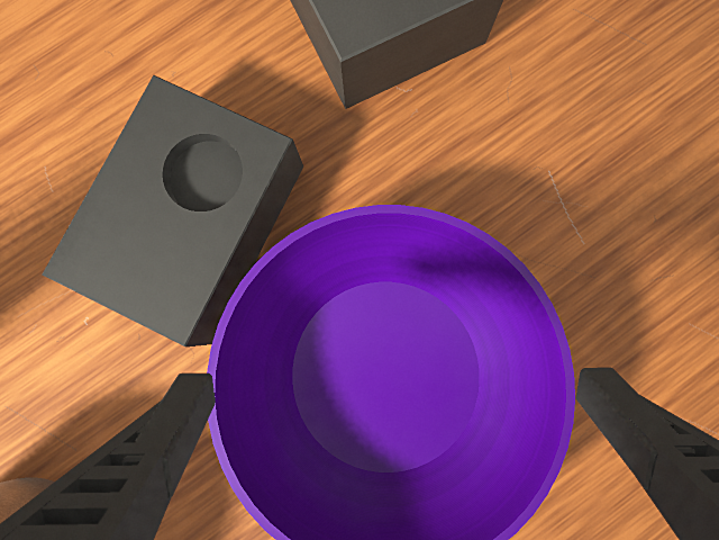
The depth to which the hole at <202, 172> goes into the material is 7 millimeters.
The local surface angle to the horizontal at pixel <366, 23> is 0°.
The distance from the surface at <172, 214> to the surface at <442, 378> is 112 millimeters.
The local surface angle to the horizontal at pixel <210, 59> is 0°.
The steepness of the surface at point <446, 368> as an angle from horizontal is 0°.
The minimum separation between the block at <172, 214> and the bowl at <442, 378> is 10 millimeters.
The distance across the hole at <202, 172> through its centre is 28 millimeters.
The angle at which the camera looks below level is 83°.
